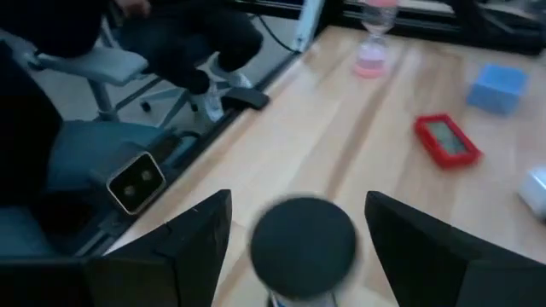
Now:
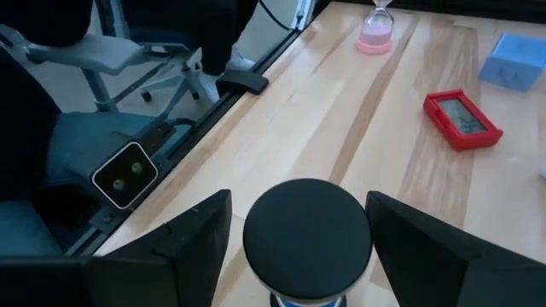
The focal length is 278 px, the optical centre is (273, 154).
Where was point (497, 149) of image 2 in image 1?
[480, 170]
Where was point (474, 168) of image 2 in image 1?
[458, 185]
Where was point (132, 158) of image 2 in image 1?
[143, 166]
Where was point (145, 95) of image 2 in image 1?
[144, 105]
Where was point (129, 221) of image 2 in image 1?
[136, 225]
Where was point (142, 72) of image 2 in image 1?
[142, 83]
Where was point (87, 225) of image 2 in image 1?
[95, 229]
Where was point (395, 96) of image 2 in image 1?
[387, 117]
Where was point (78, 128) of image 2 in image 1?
[81, 136]
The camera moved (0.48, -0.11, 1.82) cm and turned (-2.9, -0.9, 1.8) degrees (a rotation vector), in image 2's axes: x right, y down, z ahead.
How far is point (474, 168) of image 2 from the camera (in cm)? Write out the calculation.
Match in image 1: (458, 185)
Lens distortion: small
With the camera's turn undone = (458, 185) rotated by (2.9, 0.9, -1.8) degrees = (464, 165)
Parallax in x = 464 - 474 = -10 px
Pixels from centre = 464 - 273 = 191 px
Depth = (focal length * move right - pixels from centre * move ahead) / parallax = (278 * 0.48 - 191 * 1.82) / (-10) = (133.44 - 347.62) / (-10) = -214.18 / (-10) = 21.4 cm
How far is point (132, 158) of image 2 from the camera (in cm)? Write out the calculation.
Match in image 1: (143, 166)
Lens distortion: small
With the camera's turn undone = (143, 166) rotated by (2.9, 0.9, -1.8) degrees = (149, 156)
Parallax in x = 149 - 132 = 17 px
Pixels from centre = 149 - 273 = -124 px
Depth = (focal length * move right - pixels from centre * move ahead) / parallax = (278 * 0.48 - (-124) * 1.82) / 17 = (133.44 - (-225.68)) / 17 = 359.12 / 17 = 21.1 cm
